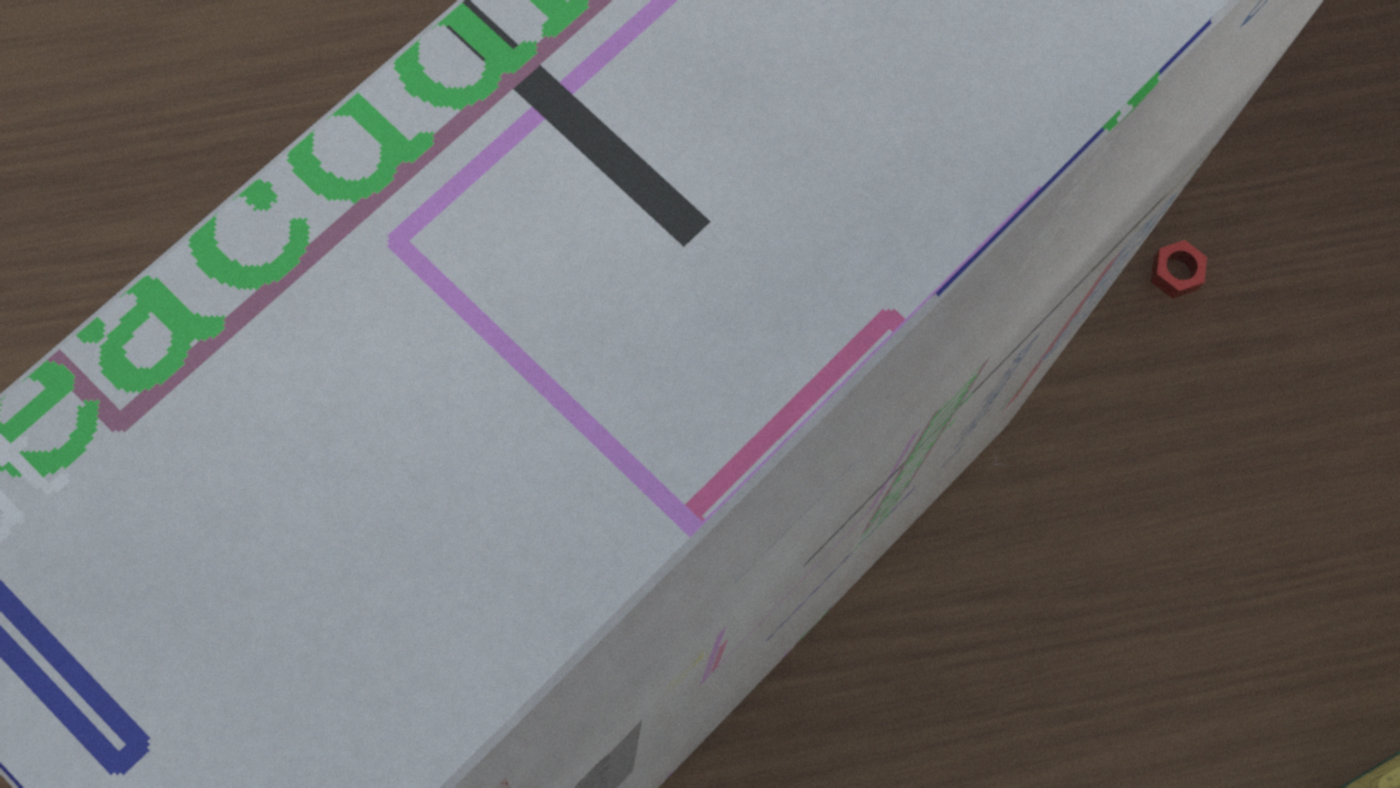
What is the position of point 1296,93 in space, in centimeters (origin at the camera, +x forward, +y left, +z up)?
(53.4, -16.8, 8.5)

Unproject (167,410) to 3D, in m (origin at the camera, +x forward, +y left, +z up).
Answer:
(0.178, 0.050, -0.002)

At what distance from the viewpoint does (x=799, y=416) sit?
181 mm

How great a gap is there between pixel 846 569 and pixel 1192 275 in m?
0.16

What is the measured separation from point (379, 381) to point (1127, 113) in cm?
8.0

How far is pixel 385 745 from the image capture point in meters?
0.17

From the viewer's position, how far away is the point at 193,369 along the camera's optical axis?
0.588 ft

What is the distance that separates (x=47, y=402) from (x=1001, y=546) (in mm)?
345

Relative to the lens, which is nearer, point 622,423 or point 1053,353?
point 622,423

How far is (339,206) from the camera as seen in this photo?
0.18 meters

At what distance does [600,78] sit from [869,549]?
9.61 inches

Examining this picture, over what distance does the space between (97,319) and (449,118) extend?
0.04m

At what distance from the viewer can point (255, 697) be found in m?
0.17

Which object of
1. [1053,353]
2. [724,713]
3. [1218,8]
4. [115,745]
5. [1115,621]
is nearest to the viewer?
[115,745]

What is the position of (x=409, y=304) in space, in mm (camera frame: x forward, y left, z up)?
(182, 28, 9)

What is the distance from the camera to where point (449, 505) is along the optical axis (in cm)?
17.7

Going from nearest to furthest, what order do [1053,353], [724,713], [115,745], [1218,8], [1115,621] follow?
1. [115,745]
2. [1218,8]
3. [1053,353]
4. [724,713]
5. [1115,621]

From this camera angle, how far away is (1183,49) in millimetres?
195

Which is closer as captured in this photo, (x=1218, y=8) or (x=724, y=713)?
(x=1218, y=8)

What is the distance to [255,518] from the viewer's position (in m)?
0.17

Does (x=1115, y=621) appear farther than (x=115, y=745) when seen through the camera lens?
Yes

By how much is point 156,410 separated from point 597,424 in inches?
1.63

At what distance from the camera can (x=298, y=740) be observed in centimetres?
17.0
